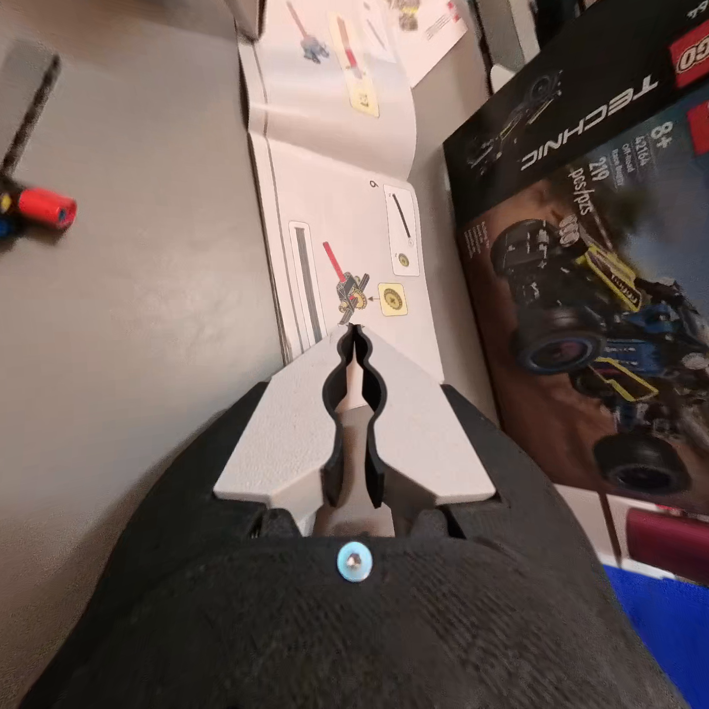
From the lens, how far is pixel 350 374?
15.1 cm

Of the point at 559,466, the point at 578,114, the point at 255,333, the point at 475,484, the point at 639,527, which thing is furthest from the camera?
the point at 639,527

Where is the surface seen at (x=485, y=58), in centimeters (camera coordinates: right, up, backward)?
(13.2, 29.9, -30.1)

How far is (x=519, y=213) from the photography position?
18.4cm

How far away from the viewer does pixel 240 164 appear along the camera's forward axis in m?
0.134

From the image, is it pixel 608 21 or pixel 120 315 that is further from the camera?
pixel 608 21

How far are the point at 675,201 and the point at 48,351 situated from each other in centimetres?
25.0

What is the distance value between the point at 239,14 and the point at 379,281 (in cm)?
13.2

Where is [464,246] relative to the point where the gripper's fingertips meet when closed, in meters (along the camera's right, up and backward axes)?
(0.080, 0.064, -0.064)

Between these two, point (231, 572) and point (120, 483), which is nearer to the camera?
point (231, 572)

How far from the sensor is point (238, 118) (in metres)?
0.136

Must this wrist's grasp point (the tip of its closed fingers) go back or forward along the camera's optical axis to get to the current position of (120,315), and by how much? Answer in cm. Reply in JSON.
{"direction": "back", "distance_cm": 5.1}

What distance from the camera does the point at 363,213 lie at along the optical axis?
0.171 metres

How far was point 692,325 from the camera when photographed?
0.446 ft

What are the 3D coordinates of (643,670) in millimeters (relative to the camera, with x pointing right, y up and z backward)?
(41, -45, -42)

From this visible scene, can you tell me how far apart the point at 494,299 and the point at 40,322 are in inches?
8.91

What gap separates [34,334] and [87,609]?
8.3 cm

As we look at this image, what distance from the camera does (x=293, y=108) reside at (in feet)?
0.473

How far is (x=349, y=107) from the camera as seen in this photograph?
6.41 inches

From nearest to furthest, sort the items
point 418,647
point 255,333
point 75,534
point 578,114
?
point 418,647 < point 75,534 < point 255,333 < point 578,114

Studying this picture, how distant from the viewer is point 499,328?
207 millimetres

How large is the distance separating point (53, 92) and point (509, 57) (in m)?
0.429

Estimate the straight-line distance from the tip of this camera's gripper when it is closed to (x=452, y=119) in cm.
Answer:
21.5

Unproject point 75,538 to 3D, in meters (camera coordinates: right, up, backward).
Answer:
(-0.083, -0.055, -0.089)

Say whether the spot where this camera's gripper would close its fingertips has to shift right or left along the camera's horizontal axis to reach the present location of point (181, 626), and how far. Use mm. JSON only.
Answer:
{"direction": "left", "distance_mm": 25}

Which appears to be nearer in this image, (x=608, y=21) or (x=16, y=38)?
(x=16, y=38)

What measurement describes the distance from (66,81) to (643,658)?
205 mm
